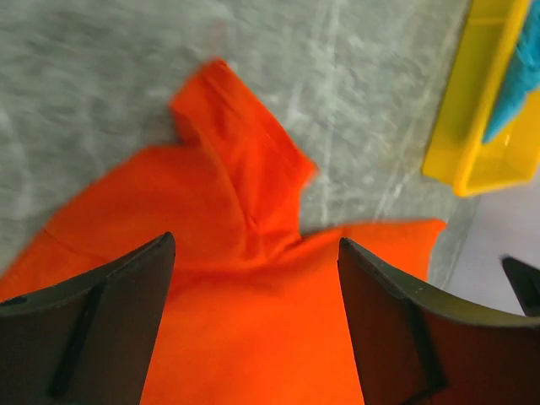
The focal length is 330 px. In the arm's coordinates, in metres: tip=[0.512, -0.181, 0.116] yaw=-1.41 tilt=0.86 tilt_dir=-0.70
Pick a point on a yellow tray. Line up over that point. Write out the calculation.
Yellow tray: at (452, 147)
Where the gripper would land: (176, 198)
Offset right in the picture ≈ 0.356 m
Offset up in the picture ≈ -0.006 m (measured in the arm's xy plane; from this camera angle, the point appears above the landing spot)
Picture right, in the arm's axes = (cos(yaw), sin(yaw)) = (cos(-1.41), sin(-1.41)) = (0.160, -0.987)
Picture up, in the arm's axes = (-sin(yaw), cos(yaw)) = (0.987, 0.160)
Move = offset right × picture right + offset up × picture up = 0.356 × (0.160, -0.987) + (-0.006) × (0.987, 0.160) = (0.051, -0.352) m
Target = tip + move = (0.512, -0.181) + (0.051, -0.352) = (0.563, -0.533) m
Length of the move = √(0.051² + (-0.352)²) = 0.356 m
Lined up already (within 0.02 m)? 0.356 ≥ 0.02, so no
